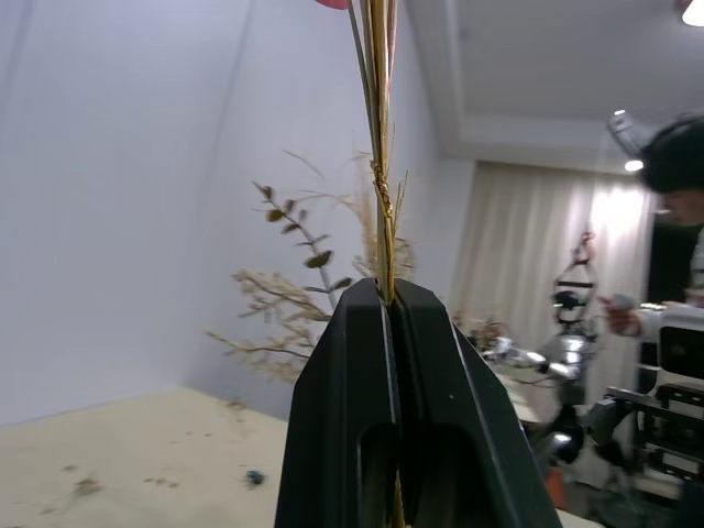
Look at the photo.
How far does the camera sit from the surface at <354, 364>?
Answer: It's about 0.065 metres away.
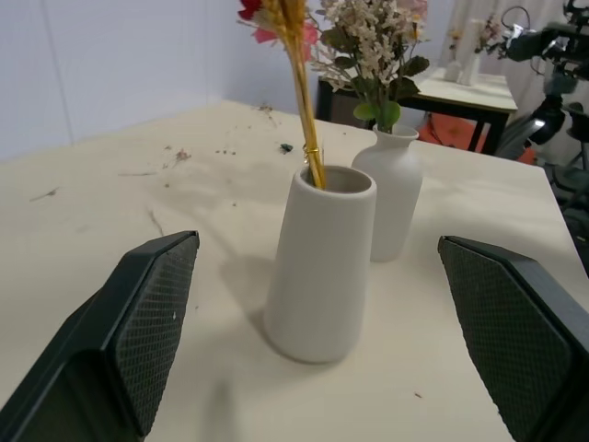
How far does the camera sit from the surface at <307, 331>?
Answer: It's about 0.251 metres away.
